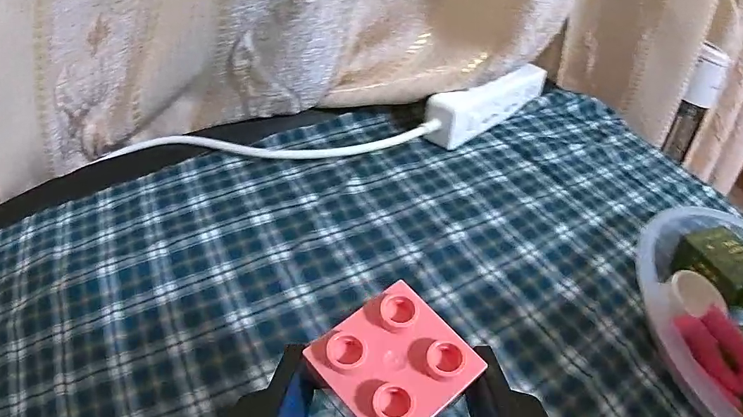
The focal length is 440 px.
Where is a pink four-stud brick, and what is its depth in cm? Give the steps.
Location: (394, 363)
Edges: (352, 314), (439, 412)
Apparent size = sqrt((439 - 352)**2 + (412 - 314)**2) = 131 px
True size ~ 3.1 cm
Depth = focal length * true size / apparent size = 440 * 3.1 / 131 = 10.4 cm
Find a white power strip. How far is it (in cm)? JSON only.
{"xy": [465, 113], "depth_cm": 35.3}
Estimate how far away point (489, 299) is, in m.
0.254
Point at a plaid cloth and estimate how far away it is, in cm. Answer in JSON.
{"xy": [113, 319], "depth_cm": 21.8}
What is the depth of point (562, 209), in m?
0.321
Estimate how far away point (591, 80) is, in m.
0.549
